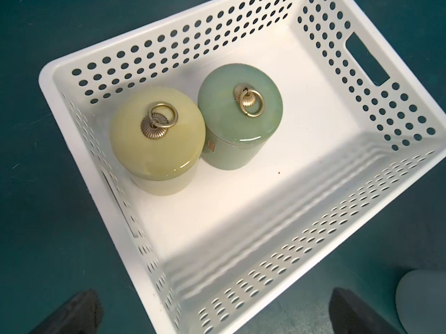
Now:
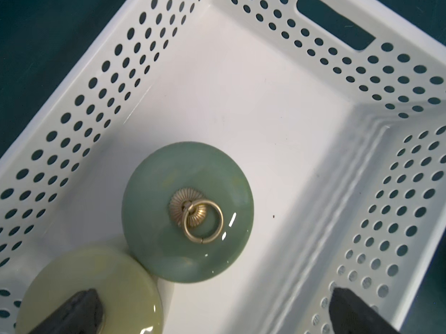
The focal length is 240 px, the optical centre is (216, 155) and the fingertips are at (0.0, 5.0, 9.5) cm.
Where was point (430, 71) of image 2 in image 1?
[419, 111]
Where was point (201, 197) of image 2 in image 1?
[254, 90]
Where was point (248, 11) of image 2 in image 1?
[312, 38]
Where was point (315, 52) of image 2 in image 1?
[347, 80]
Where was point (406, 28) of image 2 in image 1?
[410, 76]
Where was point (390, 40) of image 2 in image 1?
[398, 81]
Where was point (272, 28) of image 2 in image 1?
[324, 55]
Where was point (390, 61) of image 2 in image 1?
[395, 98]
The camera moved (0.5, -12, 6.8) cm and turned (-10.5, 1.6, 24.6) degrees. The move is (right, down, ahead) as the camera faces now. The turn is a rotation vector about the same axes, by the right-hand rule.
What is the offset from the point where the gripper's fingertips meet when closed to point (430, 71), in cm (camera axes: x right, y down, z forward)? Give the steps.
Same point in image 1: (419, 111)
Lens distortion: small
With the camera's turn undone = (419, 111) rotated by (10.5, -1.6, -24.6) degrees = (376, -20)
Shift in y = -20 - 71 = -91 px
Pixels from centre = -20 - 155 = -175 px
Depth = (focal length * move down - pixels from centre * move ahead) / shift = (240 * (-12) - (-175) * 6.8) / (-91) = (-2880 - (-1190)) / (-91) = -1690 / (-91) = 18.6 cm
Right of the camera ≈ 16.6 cm
Down from the camera ≈ -6.2 cm
Offset = (right, down, depth) - fingertips = (16.6, -6.2, 18.6) - (0.0, 5.0, 9.5) = (16.6, -11.2, 9.1) cm
Between the fingers? no
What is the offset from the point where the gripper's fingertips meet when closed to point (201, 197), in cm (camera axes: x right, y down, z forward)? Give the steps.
Same point in image 1: (254, 90)
Lens distortion: small
With the camera's turn undone = (254, 90) rotated by (10.5, -1.6, -24.6) degrees = (207, 32)
Shift in y = 32 - 197 = -165 px
Pixels from centre = 32 - 155 = -123 px
Depth = (focal length * move down - pixels from centre * move ahead) / shift = (240 * (-12) - (-123) * 6.8) / (-165) = (-2880 - (-836.4)) / (-165) = -2043.6 / (-165) = 12.4 cm
Right of the camera ≈ -0.8 cm
Down from the camera ≈ 2.0 cm
Offset = (right, down, depth) - fingertips = (-0.8, 2.0, 12.4) - (0.0, 5.0, 9.5) = (-0.8, -3.0, 2.9) cm
Between the fingers? no
